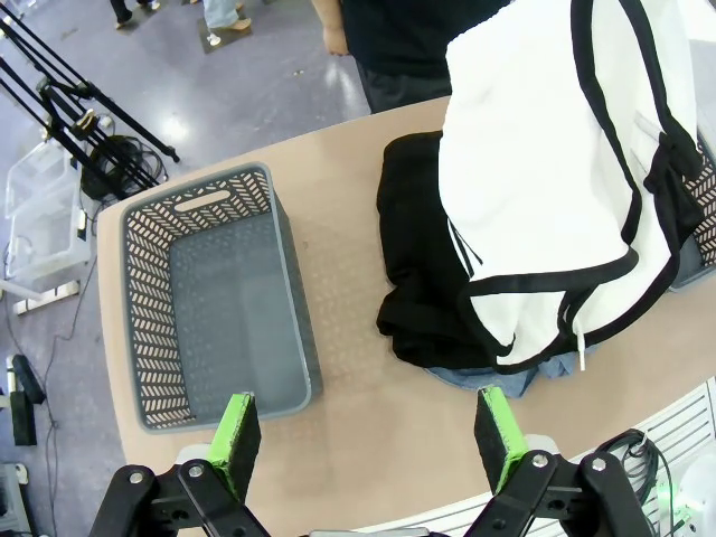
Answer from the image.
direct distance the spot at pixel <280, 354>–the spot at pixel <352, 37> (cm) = 62.1
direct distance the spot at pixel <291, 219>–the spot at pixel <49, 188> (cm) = 175.6
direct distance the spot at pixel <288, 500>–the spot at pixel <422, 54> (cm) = 78.8
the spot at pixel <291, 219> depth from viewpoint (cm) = 59.5
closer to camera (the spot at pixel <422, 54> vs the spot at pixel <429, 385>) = spot at pixel <429, 385>
